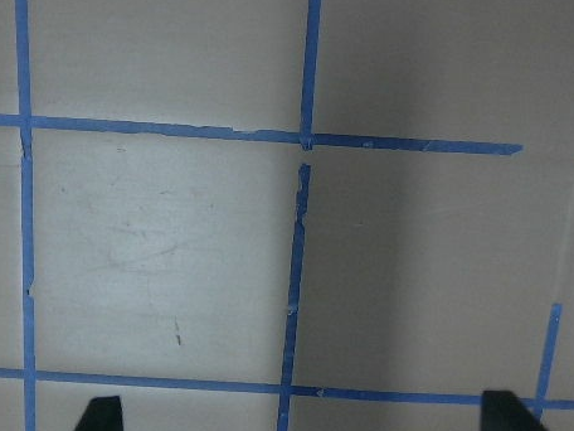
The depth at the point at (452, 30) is 48 centimetres.
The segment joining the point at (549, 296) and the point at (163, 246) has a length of 35 centimetres.
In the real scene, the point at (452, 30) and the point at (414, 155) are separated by 11 centimetres, point to point.
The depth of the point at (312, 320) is 54 centimetres.
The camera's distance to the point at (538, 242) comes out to 53 centimetres.
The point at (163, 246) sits 52 centimetres from the camera.
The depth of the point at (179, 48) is 47 centimetres.
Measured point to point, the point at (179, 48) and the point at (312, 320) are 27 centimetres apart.
